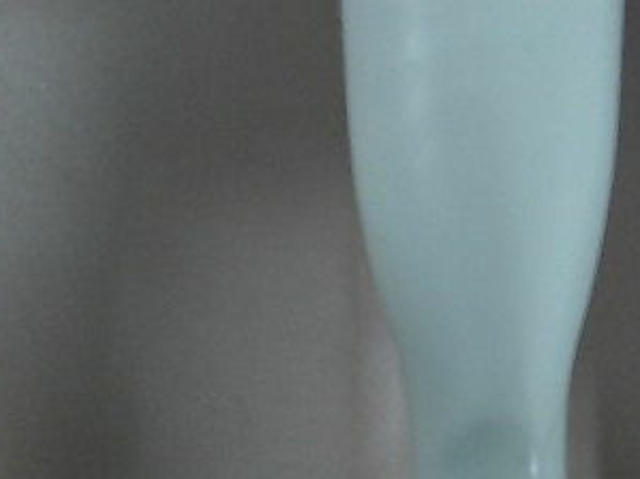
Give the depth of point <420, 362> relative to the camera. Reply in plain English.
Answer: In camera coordinates, point <420, 362> has a depth of 14.4 centimetres.
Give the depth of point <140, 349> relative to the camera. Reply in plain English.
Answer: In camera coordinates, point <140, 349> has a depth of 23.9 centimetres.
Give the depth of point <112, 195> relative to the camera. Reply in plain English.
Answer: In camera coordinates, point <112, 195> has a depth of 23.3 centimetres.
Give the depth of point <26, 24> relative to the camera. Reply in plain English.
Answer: In camera coordinates, point <26, 24> has a depth of 22.8 centimetres.
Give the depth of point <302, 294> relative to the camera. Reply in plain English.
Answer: In camera coordinates, point <302, 294> has a depth of 23.2 centimetres.
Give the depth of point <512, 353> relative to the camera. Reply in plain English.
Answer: In camera coordinates, point <512, 353> has a depth of 13.9 centimetres.
